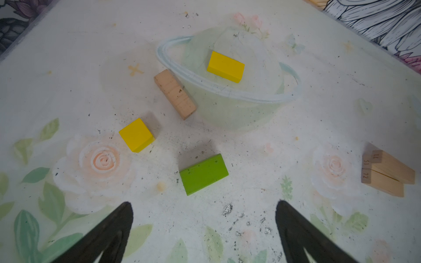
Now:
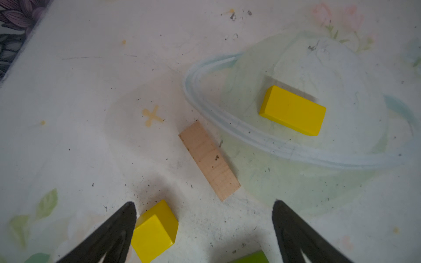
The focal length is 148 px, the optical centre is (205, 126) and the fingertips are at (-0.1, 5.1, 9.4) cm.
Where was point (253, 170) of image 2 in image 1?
[206, 104]
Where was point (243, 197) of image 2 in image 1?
[200, 120]
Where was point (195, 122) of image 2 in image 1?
[165, 69]
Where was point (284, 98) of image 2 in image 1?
[219, 57]
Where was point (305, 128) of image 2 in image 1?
[233, 74]
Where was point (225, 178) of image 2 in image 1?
[186, 103]
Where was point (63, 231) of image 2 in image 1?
[63, 149]
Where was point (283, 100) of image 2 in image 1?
[219, 58]
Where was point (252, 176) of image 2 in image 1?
[205, 107]
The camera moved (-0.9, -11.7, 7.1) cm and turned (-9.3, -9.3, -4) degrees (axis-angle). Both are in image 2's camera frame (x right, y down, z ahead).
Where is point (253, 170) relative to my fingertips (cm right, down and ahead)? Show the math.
In image 1: (206, 104)
Lens distortion: small
With the camera's turn undone = (206, 104) rotated by (9.3, 9.3, 4) degrees = (233, 79)
Shift in y = 79 - 170 = -91 px
Pixels from centre = 79 - 126 = -47 px
Depth = (focal length · move down - pixels from centre · move ahead) / shift = (148 · (-11.7) - (-47) · 7.1) / (-91) = (-1731.6 - (-333.7)) / (-91) = -1397.9 / (-91) = 15.4 cm
Right of the camera ≈ 5.1 cm
Down from the camera ≈ 4.3 cm
Offset = (right, down, depth) - fingertips = (5.1, 4.3, 15.4) - (-0.1, 5.1, 9.4) = (5.2, -0.8, 6.0) cm
If I closed now, would that point be between the fingertips? no
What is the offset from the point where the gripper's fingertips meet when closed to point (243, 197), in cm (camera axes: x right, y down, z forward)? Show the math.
In image 1: (200, 120)
Lens distortion: small
With the camera's turn undone = (200, 120) rotated by (9.3, 9.3, 4) degrees = (226, 96)
Shift in y = 96 - 197 = -101 px
Pixels from centre = 96 - 126 = -30 px
Depth = (focal length · move down - pixels from centre · move ahead) / shift = (148 · (-11.7) - (-30) · 7.1) / (-101) = (-1731.6 - (-213)) / (-101) = -1518.6 / (-101) = 15.0 cm
Right of the camera ≈ 3.8 cm
Down from the camera ≈ 6.7 cm
Offset = (right, down, depth) - fingertips = (3.8, 6.7, 15.0) - (-0.1, 5.1, 9.4) = (3.9, 1.6, 5.6) cm
If I closed now, would that point be between the fingertips? no
